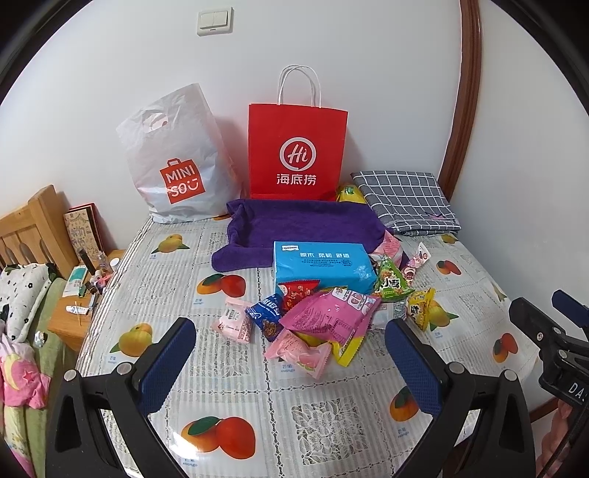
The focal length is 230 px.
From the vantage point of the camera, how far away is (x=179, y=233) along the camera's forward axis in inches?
18.45

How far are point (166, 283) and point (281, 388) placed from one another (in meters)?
0.261

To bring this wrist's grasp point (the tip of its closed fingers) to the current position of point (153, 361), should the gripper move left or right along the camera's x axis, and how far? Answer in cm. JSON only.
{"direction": "left", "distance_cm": 5.1}

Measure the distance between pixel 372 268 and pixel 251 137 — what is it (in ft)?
1.210

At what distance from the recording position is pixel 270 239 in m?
0.471

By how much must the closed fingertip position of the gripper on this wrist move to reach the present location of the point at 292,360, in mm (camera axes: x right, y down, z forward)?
(3, 87, 113)

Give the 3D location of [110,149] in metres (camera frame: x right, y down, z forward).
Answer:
(-0.533, -0.314, 0.455)

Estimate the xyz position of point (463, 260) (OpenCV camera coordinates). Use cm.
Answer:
(45.1, 1.2, 46.4)

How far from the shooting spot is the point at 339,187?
2.080ft

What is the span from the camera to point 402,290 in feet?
0.949

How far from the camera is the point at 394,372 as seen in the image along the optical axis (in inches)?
9.84

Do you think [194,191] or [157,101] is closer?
[157,101]

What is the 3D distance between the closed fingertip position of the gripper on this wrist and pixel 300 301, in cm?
17.3

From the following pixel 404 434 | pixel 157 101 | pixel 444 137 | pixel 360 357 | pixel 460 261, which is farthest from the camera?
pixel 444 137

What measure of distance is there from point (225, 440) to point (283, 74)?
70.4 centimetres

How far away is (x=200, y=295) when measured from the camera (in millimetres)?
339

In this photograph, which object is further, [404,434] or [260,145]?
[260,145]

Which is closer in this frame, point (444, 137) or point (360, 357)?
point (360, 357)

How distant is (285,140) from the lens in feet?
1.507

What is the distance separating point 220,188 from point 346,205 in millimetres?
318

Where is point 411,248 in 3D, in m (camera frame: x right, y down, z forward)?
(0.289, -0.016, 0.488)

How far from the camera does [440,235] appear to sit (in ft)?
1.823

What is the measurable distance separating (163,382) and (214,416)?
0.614ft

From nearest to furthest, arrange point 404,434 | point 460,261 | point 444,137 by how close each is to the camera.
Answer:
1. point 404,434
2. point 460,261
3. point 444,137

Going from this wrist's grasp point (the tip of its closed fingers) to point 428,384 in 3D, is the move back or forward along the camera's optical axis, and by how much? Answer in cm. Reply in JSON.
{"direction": "back", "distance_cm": 6.9}

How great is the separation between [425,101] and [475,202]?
374 mm

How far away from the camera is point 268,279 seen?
1.256 feet
